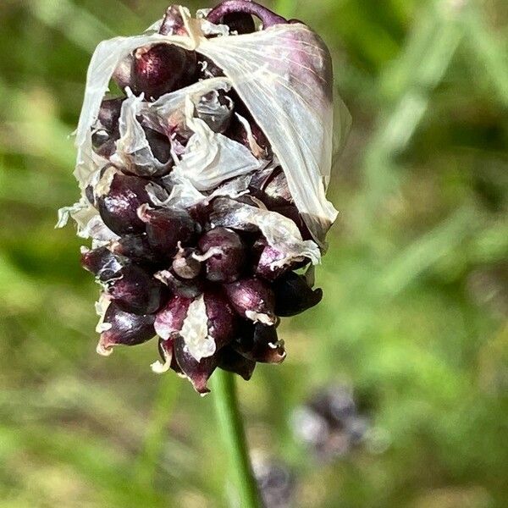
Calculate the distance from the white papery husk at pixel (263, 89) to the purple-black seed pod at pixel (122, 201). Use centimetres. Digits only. 1.3
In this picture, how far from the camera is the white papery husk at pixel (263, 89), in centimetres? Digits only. 8.9
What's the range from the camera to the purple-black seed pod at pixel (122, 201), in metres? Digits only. 0.090
